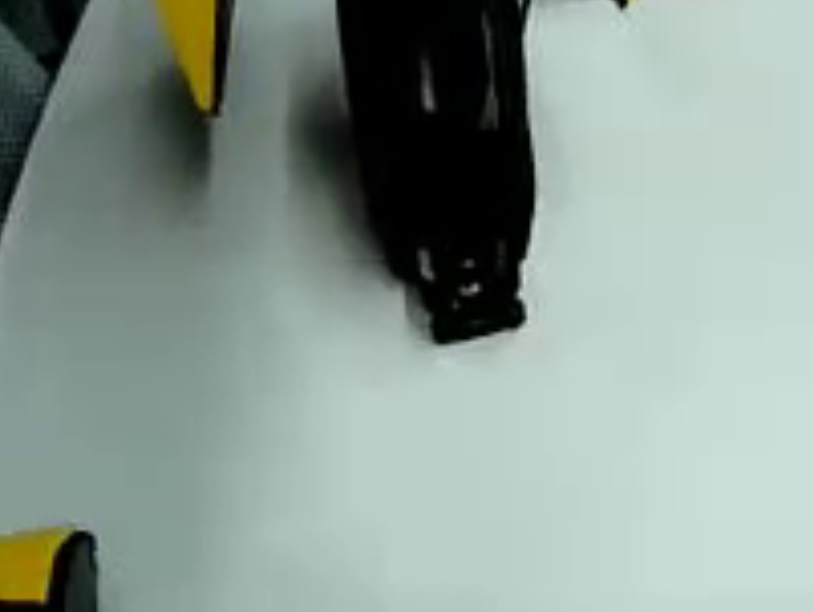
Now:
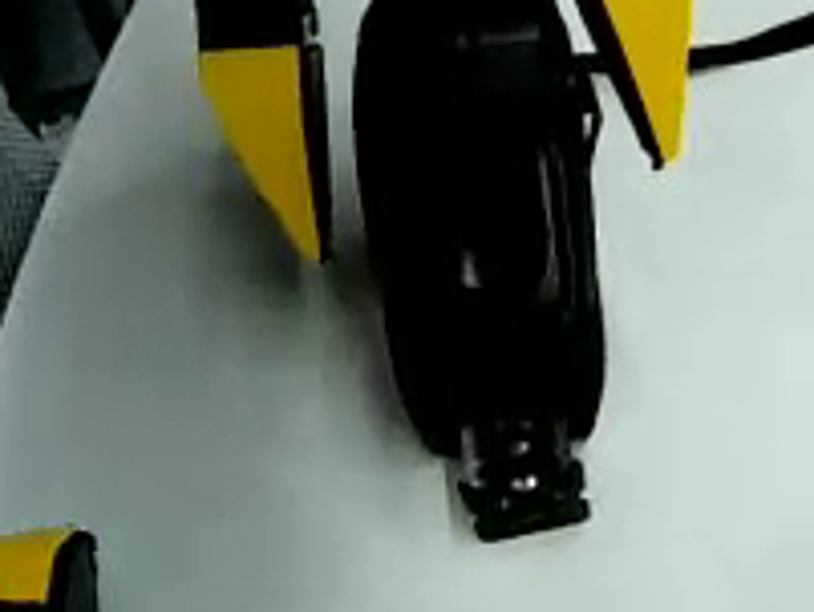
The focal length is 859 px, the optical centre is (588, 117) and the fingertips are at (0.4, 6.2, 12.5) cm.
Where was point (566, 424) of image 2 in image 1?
[505, 245]
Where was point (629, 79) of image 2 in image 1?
out of view
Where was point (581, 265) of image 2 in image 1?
[515, 107]
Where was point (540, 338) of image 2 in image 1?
[482, 153]
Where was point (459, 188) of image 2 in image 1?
[422, 27]
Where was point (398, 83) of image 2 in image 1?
out of view
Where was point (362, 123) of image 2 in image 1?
out of view
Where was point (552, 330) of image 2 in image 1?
[493, 149]
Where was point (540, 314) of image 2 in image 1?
[483, 136]
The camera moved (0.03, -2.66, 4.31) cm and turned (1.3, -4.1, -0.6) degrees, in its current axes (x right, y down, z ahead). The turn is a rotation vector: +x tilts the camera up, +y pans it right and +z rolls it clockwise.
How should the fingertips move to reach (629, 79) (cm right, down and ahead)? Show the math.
In image 1: out of view, so can't triangulate
Depth ~ 17.2 cm
Right of the camera = (x - centre x) * depth / focal length = (629 - 588) * 17.2 / 859 = 0.8 cm
Down from the camera = (y - centre y) * depth / focal length = (79 - 117) * 17.2 / 859 = -0.8 cm
From the fingertips = (right, down, depth) - fingertips = (0.8, -0.8, 17.2) - (0.4, 6.2, 12.5) = (0.4, -7.0, 4.7) cm
Would closing now pinch that exact spot? no
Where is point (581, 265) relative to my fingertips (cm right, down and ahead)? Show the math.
In image 1: (515, 107)
Lens distortion: small
Corrected for the turn = (515, 107) rotated by (-1.3, 4.1, 0.6) degrees = (577, 126)
Shift in y = 126 - 265 = -139 px
Pixels from centre = 126 - 117 = 9 px
Depth = (focal length * move down - pixels from centre * move ahead) / shift = (859 * (-2.66) - 9 * 4.31) / (-139) = (-2284.94 - 38.79) / (-139) = -2323.73 / (-139) = 16.7 cm
Right of the camera = (x - centre x) * depth / focal length = (581 - 588) * 16.7 / 859 = -0.1 cm
Down from the camera = (y - centre y) * depth / focal length = (265 - 117) * 16.7 / 859 = 2.9 cm
From the fingertips = (right, down, depth) - fingertips = (-0.1, 2.9, 16.7) - (0.4, 6.2, 12.5) = (-0.5, -3.3, 4.2) cm
Would closing now pinch that exact spot? no
